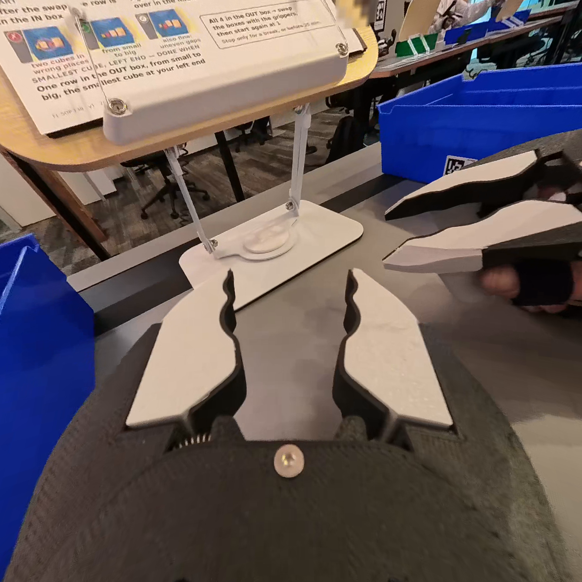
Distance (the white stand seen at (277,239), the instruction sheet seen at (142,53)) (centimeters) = 20
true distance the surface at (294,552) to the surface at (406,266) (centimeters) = 15
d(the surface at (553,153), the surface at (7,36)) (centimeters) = 35
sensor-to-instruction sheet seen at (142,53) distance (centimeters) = 18
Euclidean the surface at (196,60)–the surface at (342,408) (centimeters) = 26
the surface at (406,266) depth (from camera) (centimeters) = 16
